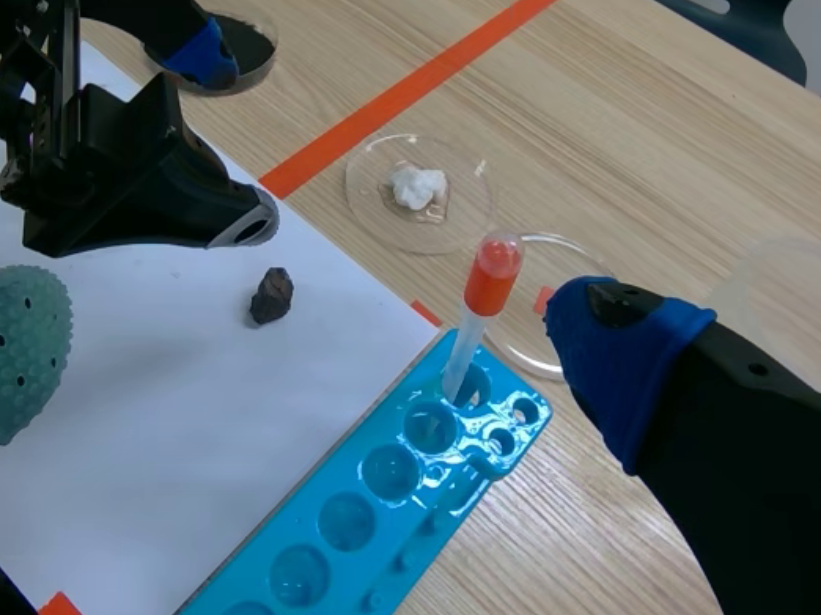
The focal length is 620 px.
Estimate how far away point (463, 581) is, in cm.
26.8
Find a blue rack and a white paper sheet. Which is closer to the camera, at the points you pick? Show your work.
Blue rack: pixel (332, 563), depth ~ 25.1 cm
White paper sheet: pixel (186, 419), depth ~ 28.6 cm
Depths: 25.1 < 28.6
Closer: blue rack
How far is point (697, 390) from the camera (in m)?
0.084
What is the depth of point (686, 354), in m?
0.086
